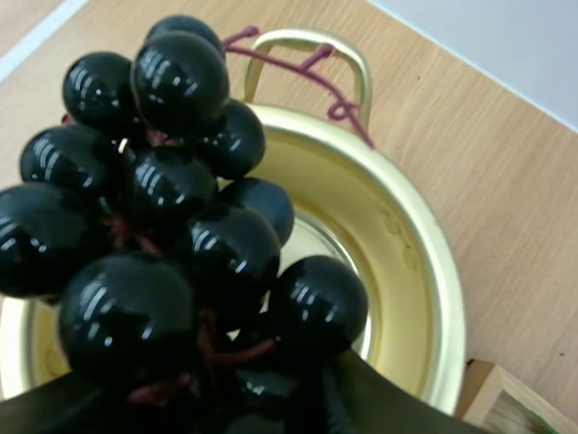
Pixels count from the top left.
Query: Depth estimate for the spot at pixel <484, 158>, please. No need to be exact.
Result: I'd say 24 cm.
Query: Depth estimate for the spot at pixel <408, 118>, please. No need to be exact.
Result: I'd say 25 cm.
Query: Depth estimate for the spot at pixel <398, 207>, please. No need to be exact.
Result: I'd say 16 cm.
Query: Depth estimate for the spot at pixel <410, 381>, please. No need to be exact.
Result: I'd say 15 cm.
Query: Depth estimate for the spot at pixel <283, 170>, please. No need to be exact.
Result: I'd say 18 cm.
